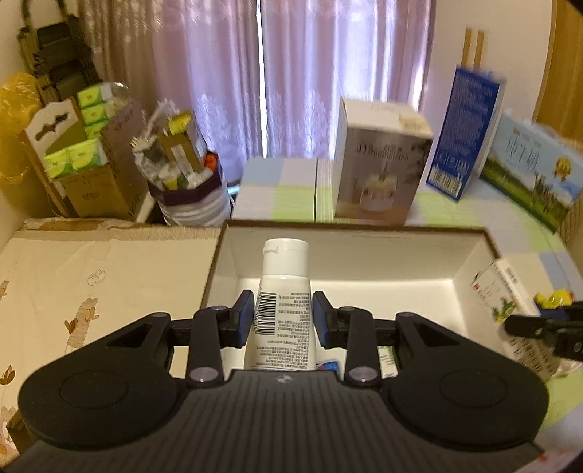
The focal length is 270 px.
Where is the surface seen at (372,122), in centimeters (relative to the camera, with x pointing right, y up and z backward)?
(12.4, 15.4, -34.8)

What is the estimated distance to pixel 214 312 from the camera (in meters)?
0.099

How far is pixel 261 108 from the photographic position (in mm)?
1314

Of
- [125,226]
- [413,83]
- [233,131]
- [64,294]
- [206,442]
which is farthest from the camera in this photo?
[233,131]

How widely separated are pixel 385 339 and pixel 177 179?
92.1 cm

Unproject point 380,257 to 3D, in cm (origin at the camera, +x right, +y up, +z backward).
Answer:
(12.3, -3.4, -33.3)

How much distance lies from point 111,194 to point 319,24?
1.176m

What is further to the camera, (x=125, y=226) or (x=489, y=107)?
(x=125, y=226)

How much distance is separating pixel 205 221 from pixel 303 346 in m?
0.948

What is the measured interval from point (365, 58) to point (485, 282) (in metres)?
1.297

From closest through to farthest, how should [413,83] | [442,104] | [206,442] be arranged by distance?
[206,442]
[442,104]
[413,83]

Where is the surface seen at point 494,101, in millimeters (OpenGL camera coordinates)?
(374, 231, -334)

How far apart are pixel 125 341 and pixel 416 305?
1.211ft

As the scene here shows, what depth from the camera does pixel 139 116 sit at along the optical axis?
978 mm

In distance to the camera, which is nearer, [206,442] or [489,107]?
[206,442]

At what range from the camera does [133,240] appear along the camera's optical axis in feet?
2.671

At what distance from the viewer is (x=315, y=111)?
52.37 inches

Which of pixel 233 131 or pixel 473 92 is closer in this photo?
pixel 473 92

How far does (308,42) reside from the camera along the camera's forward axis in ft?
3.549

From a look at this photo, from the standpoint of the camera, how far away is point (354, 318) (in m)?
0.094

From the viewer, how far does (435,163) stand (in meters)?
0.505

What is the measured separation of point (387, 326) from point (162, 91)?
5.228 ft

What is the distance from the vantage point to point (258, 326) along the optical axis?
0.432 feet
